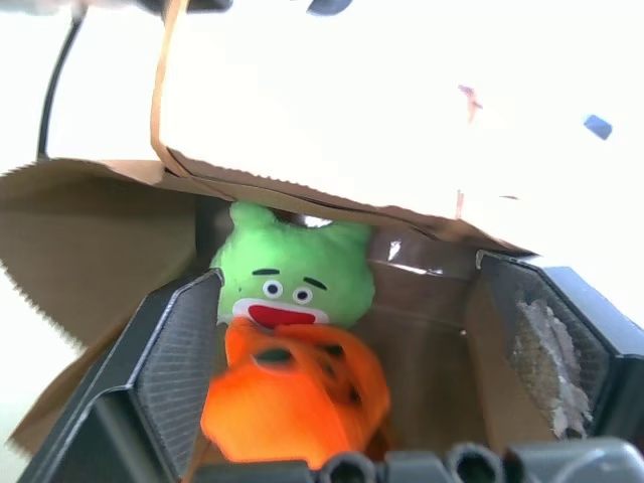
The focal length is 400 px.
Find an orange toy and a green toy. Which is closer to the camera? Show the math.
Orange toy: at (297, 397), depth: about 14.1 cm
Green toy: at (294, 277), depth: about 20.1 cm
Compare the depths: 14.1 < 20.1
Closer: orange toy
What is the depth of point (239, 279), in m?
0.198
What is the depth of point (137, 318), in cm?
7.3
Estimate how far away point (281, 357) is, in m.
0.155
